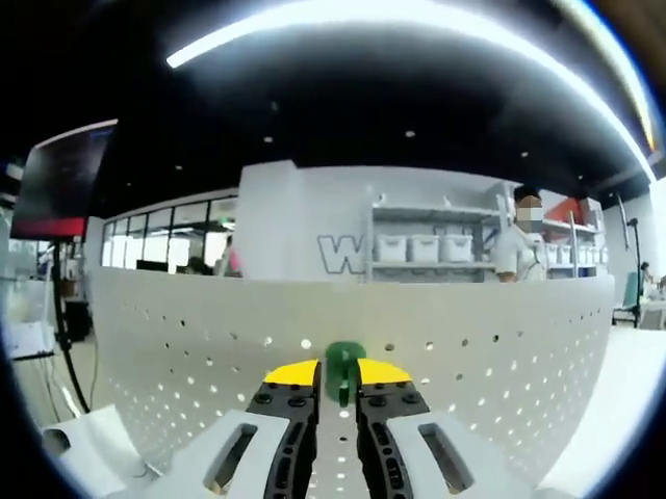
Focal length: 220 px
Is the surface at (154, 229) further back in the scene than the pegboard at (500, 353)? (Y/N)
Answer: Y
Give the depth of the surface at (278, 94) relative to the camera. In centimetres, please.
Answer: I'd say 170.6 cm.
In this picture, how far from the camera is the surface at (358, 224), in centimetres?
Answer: I'd say 264.4 cm.
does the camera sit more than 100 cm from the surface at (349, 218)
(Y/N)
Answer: Y
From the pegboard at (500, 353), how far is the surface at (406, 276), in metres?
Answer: Around 2.420 m.
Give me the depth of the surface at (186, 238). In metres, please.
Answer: 3.420 m or so.
